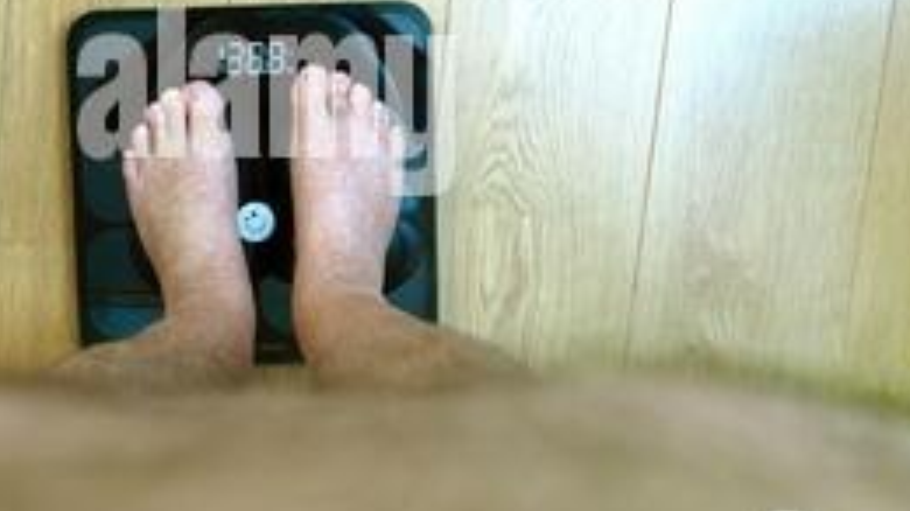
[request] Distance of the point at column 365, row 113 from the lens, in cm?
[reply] It's 139.7 cm away.
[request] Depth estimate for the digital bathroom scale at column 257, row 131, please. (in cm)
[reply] 141.7 cm or so.
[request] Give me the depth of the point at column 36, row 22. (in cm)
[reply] Looks like 139.3 cm.
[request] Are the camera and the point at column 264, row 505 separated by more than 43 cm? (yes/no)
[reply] Yes
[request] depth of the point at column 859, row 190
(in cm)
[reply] Roughly 140.1 cm.
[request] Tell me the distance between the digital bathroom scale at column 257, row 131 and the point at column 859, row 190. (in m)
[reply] Best guess: 0.466 m.
